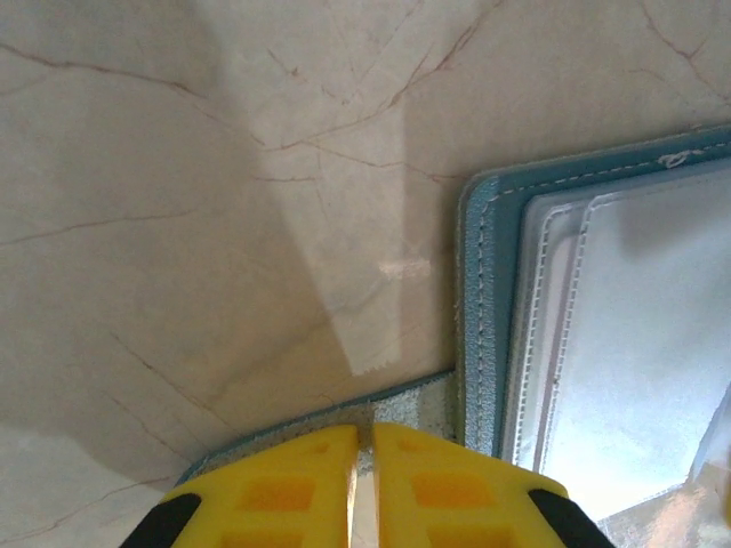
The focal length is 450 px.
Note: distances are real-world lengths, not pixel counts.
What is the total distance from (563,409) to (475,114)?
0.065 m

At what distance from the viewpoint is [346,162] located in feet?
0.221

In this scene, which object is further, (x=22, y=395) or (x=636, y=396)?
(x=636, y=396)

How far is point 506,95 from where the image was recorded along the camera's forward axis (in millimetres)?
71

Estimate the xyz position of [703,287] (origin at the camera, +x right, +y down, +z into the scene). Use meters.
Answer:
(0.072, 0.002, 0.093)

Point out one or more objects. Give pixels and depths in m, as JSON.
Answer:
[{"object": "card holder", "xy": [486, 308], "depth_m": 0.081}, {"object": "marble table", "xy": [171, 171], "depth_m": 0.060}]

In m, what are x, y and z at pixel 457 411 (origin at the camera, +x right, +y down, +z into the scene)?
(0.021, 0.030, 0.097)

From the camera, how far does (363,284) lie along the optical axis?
0.255 feet

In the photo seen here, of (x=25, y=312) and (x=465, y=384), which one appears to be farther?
(x=465, y=384)

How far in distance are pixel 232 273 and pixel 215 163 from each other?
0.056ft

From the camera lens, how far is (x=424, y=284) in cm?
8.2

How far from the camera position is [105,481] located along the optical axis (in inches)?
3.10

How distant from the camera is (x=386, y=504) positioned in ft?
0.198

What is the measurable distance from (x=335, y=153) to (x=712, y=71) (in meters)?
0.072

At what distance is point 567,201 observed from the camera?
2.94 inches

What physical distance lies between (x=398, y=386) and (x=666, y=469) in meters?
0.089

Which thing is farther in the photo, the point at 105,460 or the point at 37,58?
the point at 105,460

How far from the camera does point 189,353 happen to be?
7.3 centimetres
